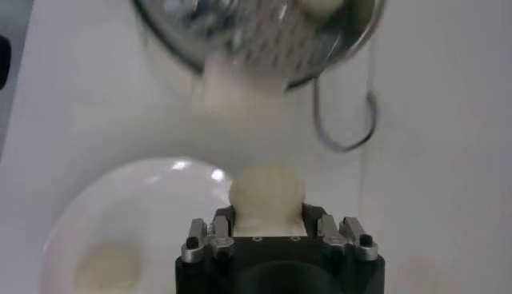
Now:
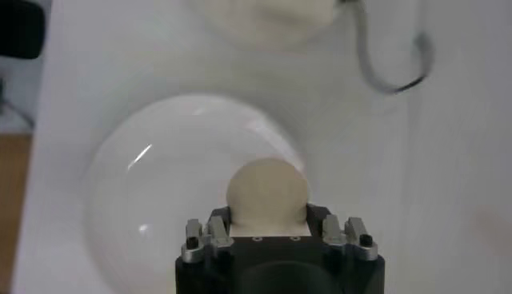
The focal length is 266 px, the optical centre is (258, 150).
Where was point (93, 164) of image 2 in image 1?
[61, 232]
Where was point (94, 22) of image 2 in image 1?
[68, 92]
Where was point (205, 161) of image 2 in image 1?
[174, 223]
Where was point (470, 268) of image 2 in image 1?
out of view
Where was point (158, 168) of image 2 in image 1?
[128, 231]
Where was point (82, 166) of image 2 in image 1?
[50, 233]
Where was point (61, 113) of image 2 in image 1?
[31, 181]
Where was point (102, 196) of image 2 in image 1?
[69, 263]
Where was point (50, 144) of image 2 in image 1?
[17, 212]
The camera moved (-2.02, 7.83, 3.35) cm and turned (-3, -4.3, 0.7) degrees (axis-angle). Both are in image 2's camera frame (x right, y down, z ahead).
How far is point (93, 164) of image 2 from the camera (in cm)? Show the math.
In image 1: (61, 232)
Lens distortion: small
Corrected for the turn = (61, 232) rotated by (3, 4.3, -0.7) degrees = (94, 215)
Shift in y = 215 − 164 = 51 px
Pixels from centre = 215 − 150 = 65 px
Depth = (focal length × move down − pixels from centre × move ahead) ÷ shift = (266 × 7.83 − 65 × 3.35) ÷ 51 = (2082.78 − 217.75) ÷ 51 = 1865.03 ÷ 51 = 36.6 cm
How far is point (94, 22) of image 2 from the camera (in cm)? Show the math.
In image 1: (68, 92)
Lens distortion: small
Corrected for the turn = (68, 92) rotated by (3, 4.3, -0.7) degrees = (94, 83)
Shift in y = 83 − 22 = 61 px
Pixels from centre = 83 − 150 = -67 px
Depth = (focal length × move down − pixels from centre × move ahead) ÷ shift = (266 × 7.83 − (-67) × 3.35) ÷ 61 = (2082.78 − (-224.45)) ÷ 61 = 2307.23 ÷ 61 = 37.8 cm
